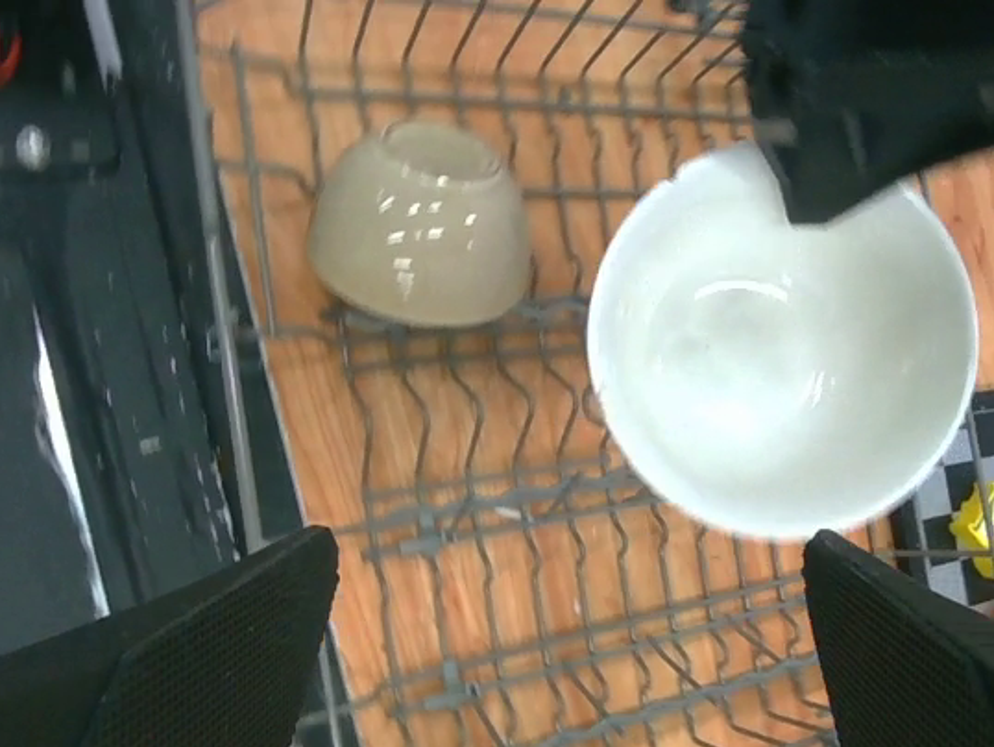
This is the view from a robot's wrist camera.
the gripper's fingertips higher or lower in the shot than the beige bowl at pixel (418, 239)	Lower.
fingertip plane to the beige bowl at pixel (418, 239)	9 in.
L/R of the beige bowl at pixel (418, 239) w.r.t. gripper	Left.
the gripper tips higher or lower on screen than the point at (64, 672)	Higher.
